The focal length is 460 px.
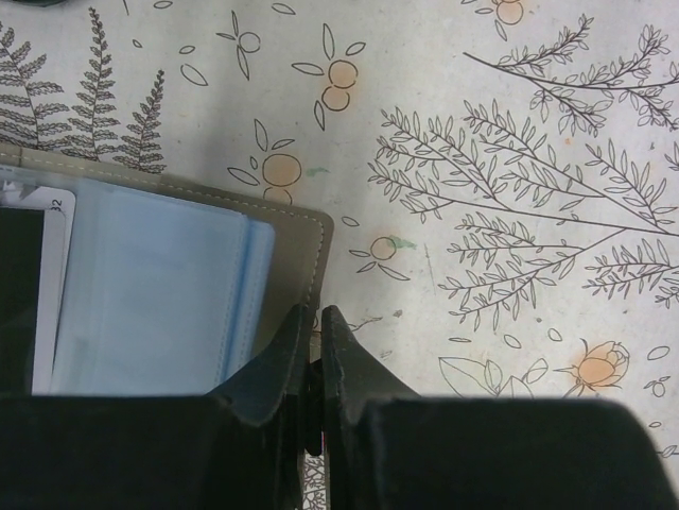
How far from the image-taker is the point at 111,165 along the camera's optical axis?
147 mm

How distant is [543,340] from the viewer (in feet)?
0.544

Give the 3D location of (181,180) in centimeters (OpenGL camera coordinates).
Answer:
(-5.2, 2.5, -14.9)

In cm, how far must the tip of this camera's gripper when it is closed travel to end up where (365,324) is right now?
2.0

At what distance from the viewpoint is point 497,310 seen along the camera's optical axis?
0.163 meters

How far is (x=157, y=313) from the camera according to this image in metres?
0.136

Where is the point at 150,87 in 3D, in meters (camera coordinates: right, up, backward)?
(-0.061, 0.054, -0.145)

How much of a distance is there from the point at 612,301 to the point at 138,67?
0.180m

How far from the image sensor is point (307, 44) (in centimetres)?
14.8

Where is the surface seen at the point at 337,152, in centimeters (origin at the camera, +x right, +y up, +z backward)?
(-0.1, 3.4, -15.2)

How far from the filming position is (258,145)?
0.150m

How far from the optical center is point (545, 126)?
6.19 inches

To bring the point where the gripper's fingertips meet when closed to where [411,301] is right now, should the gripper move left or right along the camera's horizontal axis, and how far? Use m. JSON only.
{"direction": "right", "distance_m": 0.032}

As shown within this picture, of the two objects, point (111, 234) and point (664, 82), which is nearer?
point (111, 234)

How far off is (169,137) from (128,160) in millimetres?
15

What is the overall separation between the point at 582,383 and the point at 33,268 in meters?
0.189

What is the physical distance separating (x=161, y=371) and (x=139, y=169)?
0.065 metres

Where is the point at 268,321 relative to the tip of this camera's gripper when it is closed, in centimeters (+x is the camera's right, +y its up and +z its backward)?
(-1.6, -0.2, -0.5)

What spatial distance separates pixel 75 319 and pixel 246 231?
64 mm

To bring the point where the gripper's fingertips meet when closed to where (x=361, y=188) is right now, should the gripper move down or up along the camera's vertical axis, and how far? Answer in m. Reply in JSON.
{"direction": "up", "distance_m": 0.042}

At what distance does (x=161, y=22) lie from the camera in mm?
143

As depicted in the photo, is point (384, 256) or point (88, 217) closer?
point (88, 217)

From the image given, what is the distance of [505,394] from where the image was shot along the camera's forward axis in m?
0.170

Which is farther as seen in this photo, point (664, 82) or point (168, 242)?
point (664, 82)

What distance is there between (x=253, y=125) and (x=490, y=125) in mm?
79
